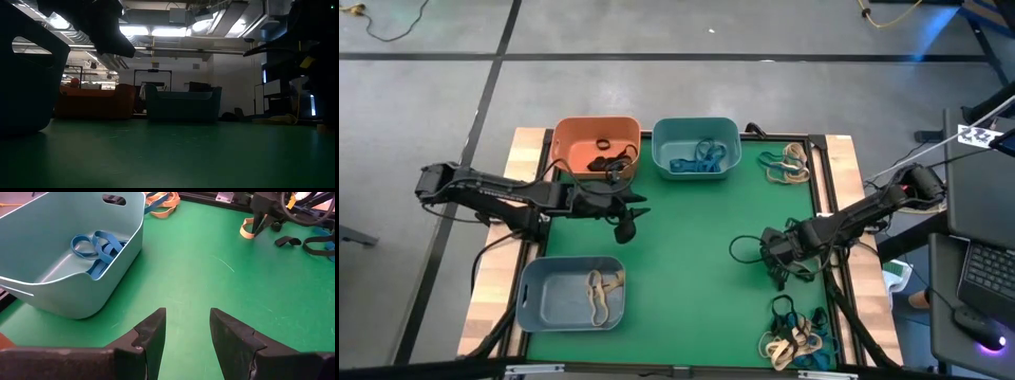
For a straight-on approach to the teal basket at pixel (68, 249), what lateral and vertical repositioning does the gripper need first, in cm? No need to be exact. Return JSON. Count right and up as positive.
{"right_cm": -24, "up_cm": 1}
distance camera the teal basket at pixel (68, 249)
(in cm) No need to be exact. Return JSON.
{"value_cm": 38}
